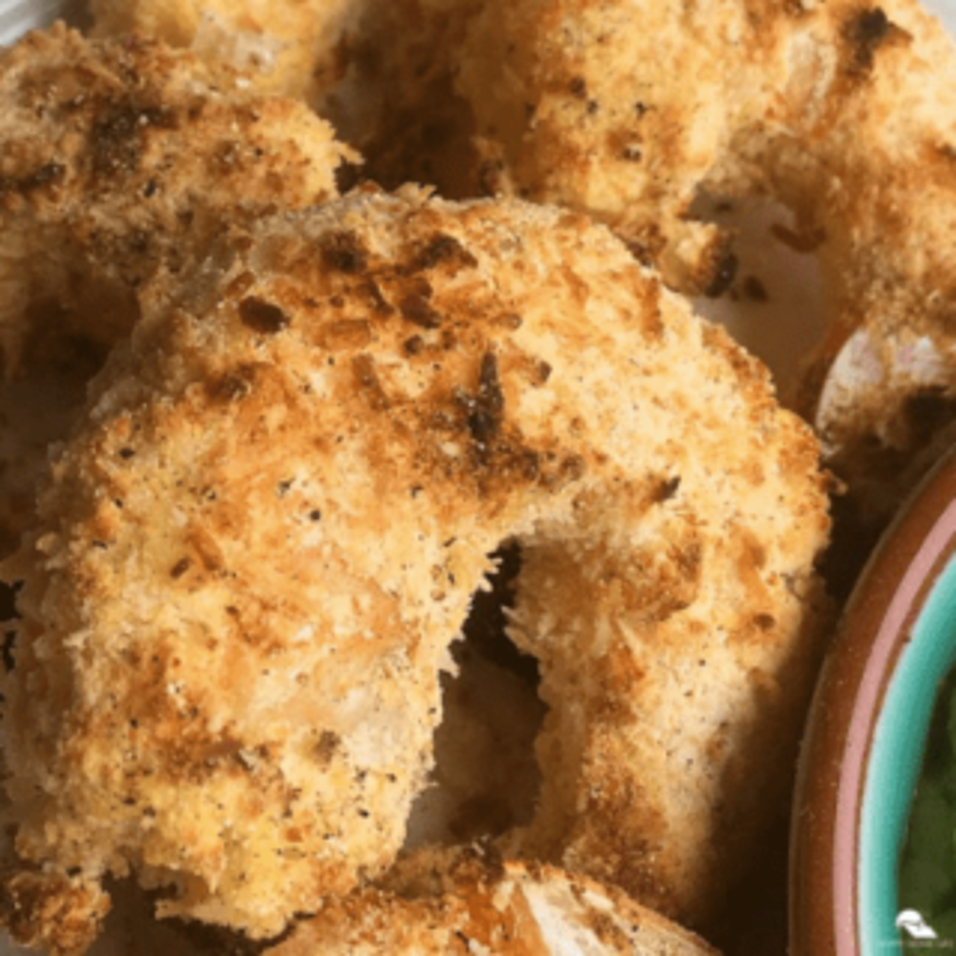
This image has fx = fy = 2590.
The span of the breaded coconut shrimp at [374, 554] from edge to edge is 6.0 centimeters.
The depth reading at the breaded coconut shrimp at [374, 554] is 17.9 centimeters.
